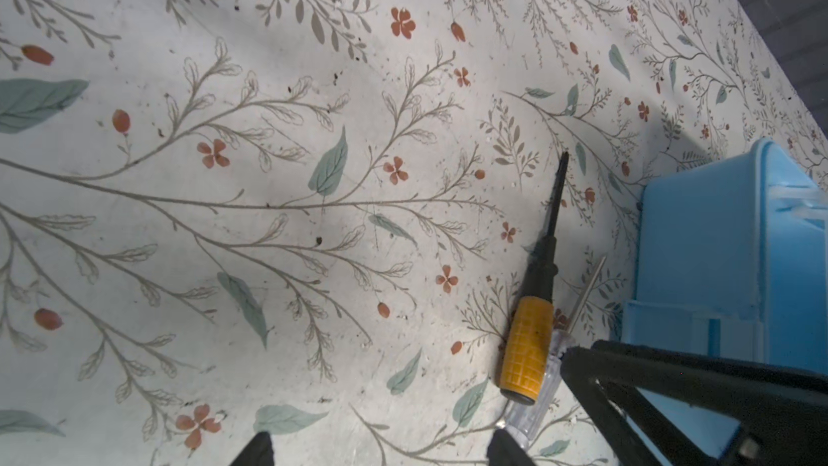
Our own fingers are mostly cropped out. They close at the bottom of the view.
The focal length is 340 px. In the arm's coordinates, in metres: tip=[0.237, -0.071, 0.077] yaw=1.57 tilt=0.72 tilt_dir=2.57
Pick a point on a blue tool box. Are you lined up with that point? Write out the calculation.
Blue tool box: pixel (711, 247)
Spot straight below the gripper: (314, 394)
Offset right in the image ~ 0.250 m
Offset up in the image ~ 0.071 m
Image right, in the arm's axes = (cos(yaw), sin(yaw)) = (cos(1.57), sin(1.57)) = (0.001, 1.000)
Image up, in the arm's axes = (-sin(yaw), cos(yaw)) = (-1.000, 0.001)
Move = offset right * image right + offset up * image up = 0.250 * (0.001, 1.000) + 0.071 * (-1.000, 0.001) = (-0.071, 0.250) m
New position = tip + move = (0.237, -0.071) + (-0.071, 0.250) = (0.166, 0.179) m
Length of the move = sqrt((-0.071)**2 + 0.250**2) = 0.260 m
Lined up (within 0.02 m)? 0.260 >= 0.02, so no
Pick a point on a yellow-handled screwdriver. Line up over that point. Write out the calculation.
Yellow-handled screwdriver: pixel (525, 346)
Spot straight below the gripper: (314, 394)
Offset right in the image ~ 0.114 m
Offset up in the image ~ 0.016 m
Image right, in the arm's axes = (cos(yaw), sin(yaw)) = (cos(1.57), sin(1.57)) = (0.001, 1.000)
Image up, in the arm's axes = (-sin(yaw), cos(yaw)) = (-1.000, 0.001)
Move = offset right * image right + offset up * image up = 0.114 * (0.001, 1.000) + 0.016 * (-1.000, 0.001) = (-0.016, 0.114) m
New position = tip + move = (0.237, -0.071) + (-0.016, 0.114) = (0.221, 0.043) m
Length of the move = sqrt((-0.016)**2 + 0.114**2) = 0.115 m
Lined up to begin with (within 0.02 m)? 0.115 >= 0.02, so no
